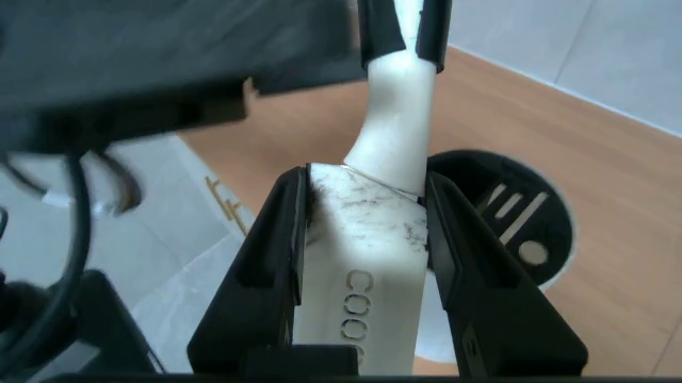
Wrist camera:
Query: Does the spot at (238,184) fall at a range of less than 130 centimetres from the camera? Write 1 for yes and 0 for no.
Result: 1
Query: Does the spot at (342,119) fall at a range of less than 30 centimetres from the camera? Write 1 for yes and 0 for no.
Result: 0
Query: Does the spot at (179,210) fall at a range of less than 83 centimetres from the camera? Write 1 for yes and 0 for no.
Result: 0
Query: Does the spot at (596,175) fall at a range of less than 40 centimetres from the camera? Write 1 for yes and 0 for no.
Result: 0
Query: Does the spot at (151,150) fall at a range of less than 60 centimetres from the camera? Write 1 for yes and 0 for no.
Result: 0
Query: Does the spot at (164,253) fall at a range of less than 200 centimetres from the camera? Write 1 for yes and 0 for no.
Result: 1
